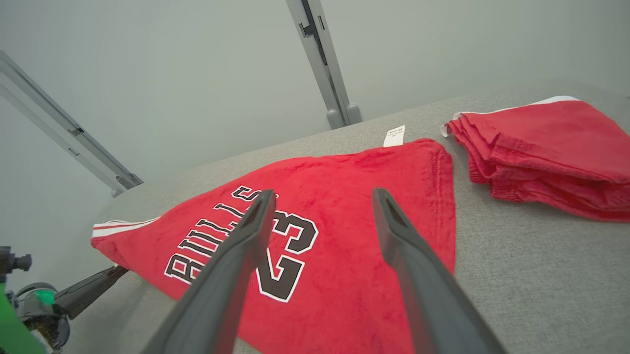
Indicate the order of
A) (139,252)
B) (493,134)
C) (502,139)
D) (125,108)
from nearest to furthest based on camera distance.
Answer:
(502,139) < (493,134) < (139,252) < (125,108)

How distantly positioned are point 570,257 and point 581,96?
0.934 ft

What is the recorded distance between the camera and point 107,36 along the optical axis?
0.709 meters

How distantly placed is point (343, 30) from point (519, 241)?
63.7 cm

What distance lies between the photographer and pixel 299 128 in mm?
865

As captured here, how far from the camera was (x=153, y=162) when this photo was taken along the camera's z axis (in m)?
1.050

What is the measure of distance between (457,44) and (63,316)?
0.916 m

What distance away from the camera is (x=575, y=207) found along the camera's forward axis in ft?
0.645

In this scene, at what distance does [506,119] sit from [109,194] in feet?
4.190

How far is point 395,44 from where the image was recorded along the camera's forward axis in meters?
0.652

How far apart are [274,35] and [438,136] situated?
0.558 meters

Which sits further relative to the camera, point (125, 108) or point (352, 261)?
point (125, 108)

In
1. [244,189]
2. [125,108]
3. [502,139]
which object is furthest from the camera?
[125,108]

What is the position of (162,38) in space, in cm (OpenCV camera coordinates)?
(-45.3, -41.0, 70.5)

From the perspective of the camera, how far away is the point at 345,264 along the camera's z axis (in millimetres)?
238

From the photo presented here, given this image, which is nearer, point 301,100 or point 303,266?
point 303,266

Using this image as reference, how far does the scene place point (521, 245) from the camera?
0.203 meters

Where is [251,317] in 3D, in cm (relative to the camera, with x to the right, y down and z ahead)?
(-6.2, 14.0, 23.8)

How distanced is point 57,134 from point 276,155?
3.183ft

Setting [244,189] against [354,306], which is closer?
[354,306]

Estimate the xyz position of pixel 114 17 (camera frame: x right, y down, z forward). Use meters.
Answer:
(-0.584, -0.464, 0.674)

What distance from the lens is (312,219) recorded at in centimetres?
29.0

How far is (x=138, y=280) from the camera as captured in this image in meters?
0.338
